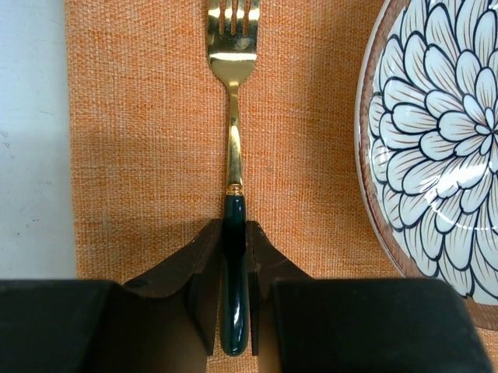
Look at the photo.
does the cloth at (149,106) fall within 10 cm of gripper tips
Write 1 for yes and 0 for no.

1

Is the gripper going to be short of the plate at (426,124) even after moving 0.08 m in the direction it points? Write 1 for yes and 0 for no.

0

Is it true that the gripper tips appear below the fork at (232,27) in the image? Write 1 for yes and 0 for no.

1.

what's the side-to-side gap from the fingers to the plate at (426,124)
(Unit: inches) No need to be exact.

Should be 4 in right.

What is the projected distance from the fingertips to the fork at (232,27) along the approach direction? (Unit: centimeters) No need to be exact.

Roughly 6 cm.

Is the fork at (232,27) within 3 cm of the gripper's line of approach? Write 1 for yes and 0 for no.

0

